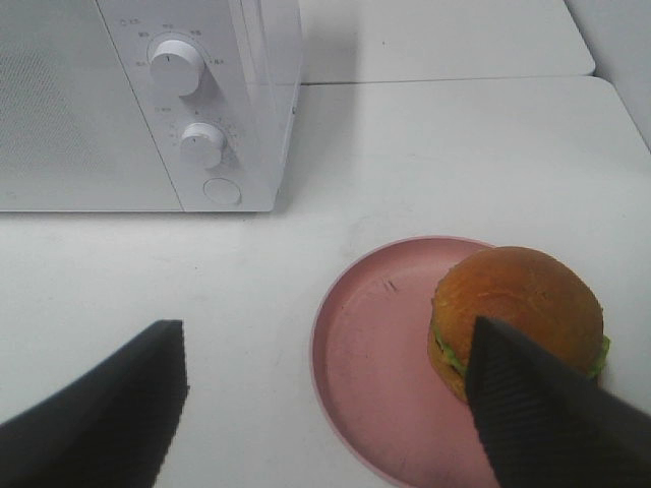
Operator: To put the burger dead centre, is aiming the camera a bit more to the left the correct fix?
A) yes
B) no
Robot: B) no
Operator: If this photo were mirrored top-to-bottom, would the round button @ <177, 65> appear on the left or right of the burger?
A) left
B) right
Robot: A) left
